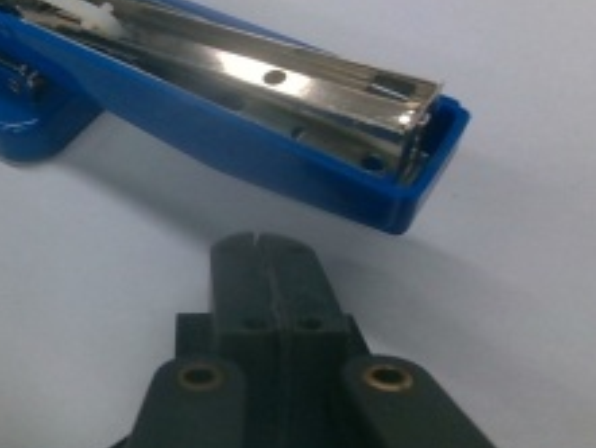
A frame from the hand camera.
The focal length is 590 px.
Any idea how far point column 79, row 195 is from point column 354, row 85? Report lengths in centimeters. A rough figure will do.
7 cm.
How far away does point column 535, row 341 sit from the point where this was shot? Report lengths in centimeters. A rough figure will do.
12 cm.
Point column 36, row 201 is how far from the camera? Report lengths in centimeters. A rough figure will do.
13 cm.
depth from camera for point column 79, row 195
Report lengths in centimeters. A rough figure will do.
13 cm.
